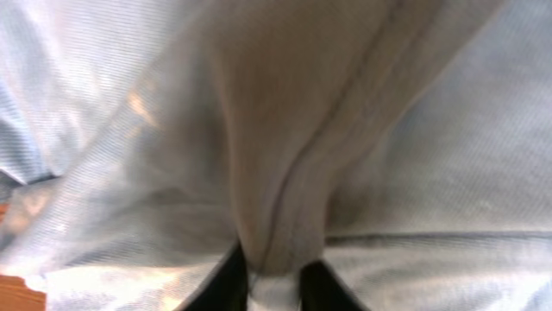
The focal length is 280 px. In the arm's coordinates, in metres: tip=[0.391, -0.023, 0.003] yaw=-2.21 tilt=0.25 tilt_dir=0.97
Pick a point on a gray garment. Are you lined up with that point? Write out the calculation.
Gray garment: pixel (171, 98)
Going straight down, the gripper lands at: (274, 255)
Error right in the image ≈ -0.033 m
Error up in the image ≈ 0.051 m
Image right, in the arm's axes = (cos(yaw), sin(yaw)) = (cos(-2.21), sin(-2.21)) = (-0.597, -0.803)
Image up, in the arm's axes = (-sin(yaw), cos(yaw)) = (0.803, -0.597)
Move = error right * image right + error up * image up = -0.033 * (-0.597, -0.803) + 0.051 * (0.803, -0.597) = (0.061, -0.004) m
New position = tip + move = (0.391, -0.023) + (0.061, -0.004) = (0.452, -0.027) m
Length of the move = sqrt(0.061^2 + (-0.004)^2) = 0.061 m
Lined up (within 0.02 m)? 0.061 >= 0.02, so no
